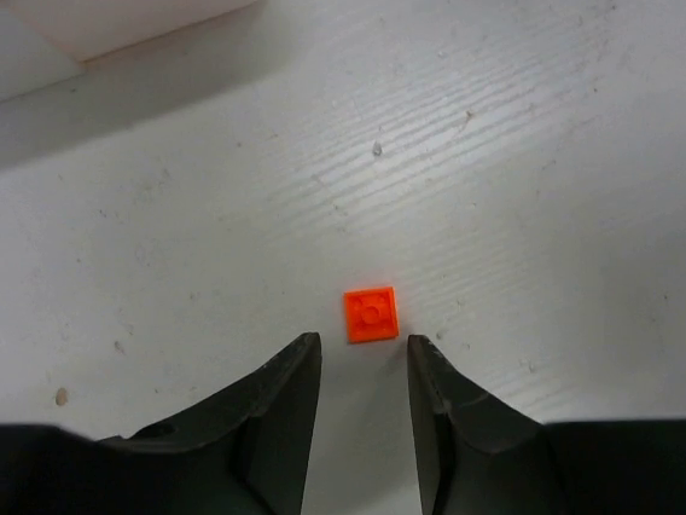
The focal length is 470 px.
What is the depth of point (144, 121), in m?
0.150
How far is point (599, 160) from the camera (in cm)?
15.8
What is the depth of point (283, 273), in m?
0.153
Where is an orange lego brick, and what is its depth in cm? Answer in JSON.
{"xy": [370, 310], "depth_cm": 15.4}
